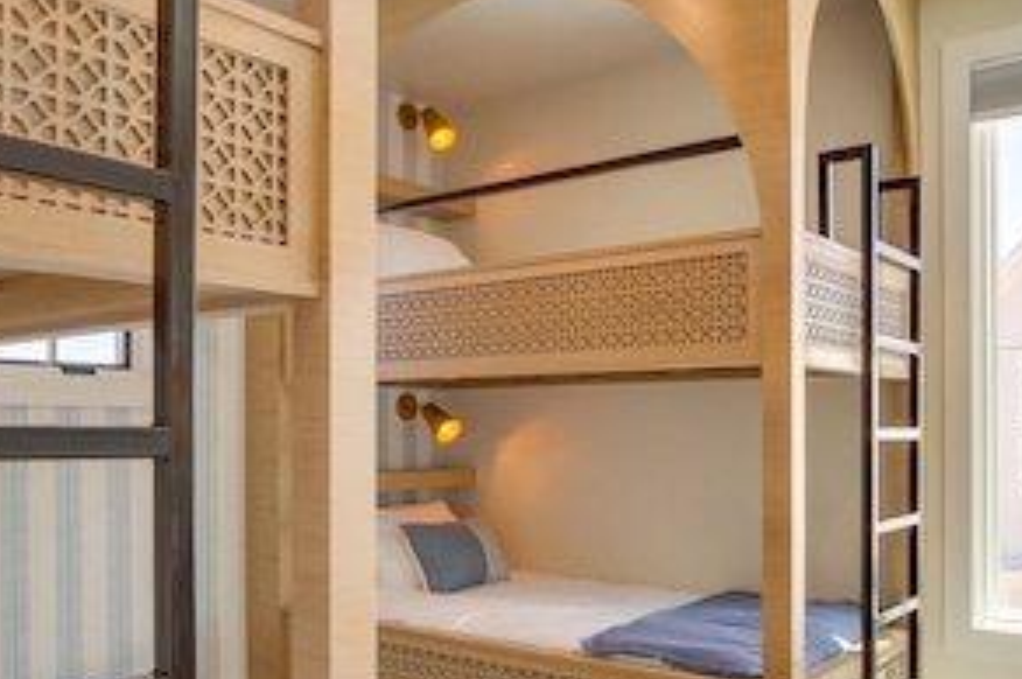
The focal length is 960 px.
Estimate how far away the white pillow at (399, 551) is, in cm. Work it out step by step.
Endpoints: (396, 520), (403, 593)
True span ≈ 29.9 cm
Apparent span = √((403 − 396)² + (593 − 520)²) = 73 px
Depth = focal length × true span / apparent span = 960 × 29.9 / 73 = 393.2 cm
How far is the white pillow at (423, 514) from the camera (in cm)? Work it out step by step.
Endpoints: (379, 516), (456, 512)
True span ≈ 34.8 cm
Apparent span = √((456 − 379)² + (516 − 512)²) = 77 px
Depth = focal length × true span / apparent span = 960 × 34.8 / 77 = 433.9 cm
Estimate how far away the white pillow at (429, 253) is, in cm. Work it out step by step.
Endpoints: (377, 258), (470, 258)
True span ≈ 38.4 cm
Apparent span = 470 − 377 = 93 px
Depth = focal length × true span / apparent span = 960 × 38.4 / 93 = 396.4 cm
